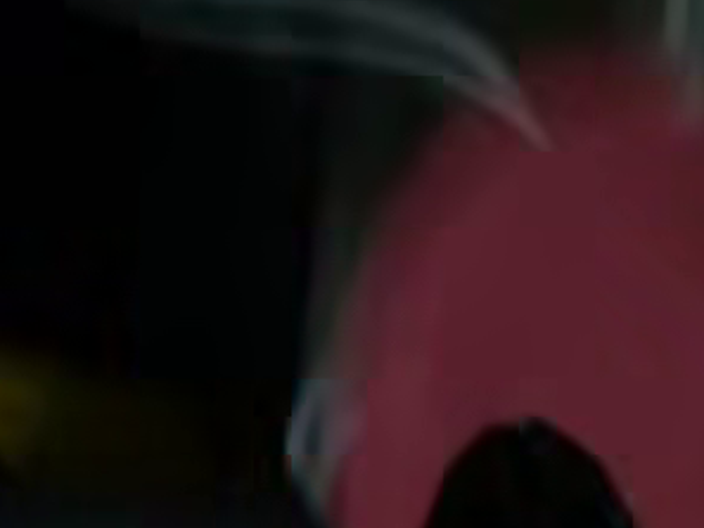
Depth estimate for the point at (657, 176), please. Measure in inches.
9.8 inches

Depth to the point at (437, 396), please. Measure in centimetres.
28.6 centimetres

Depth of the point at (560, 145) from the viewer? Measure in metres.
0.268 metres

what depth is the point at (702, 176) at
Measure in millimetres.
238 millimetres

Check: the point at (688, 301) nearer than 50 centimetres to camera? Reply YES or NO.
YES

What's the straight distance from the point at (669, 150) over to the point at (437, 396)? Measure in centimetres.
9.9 centimetres

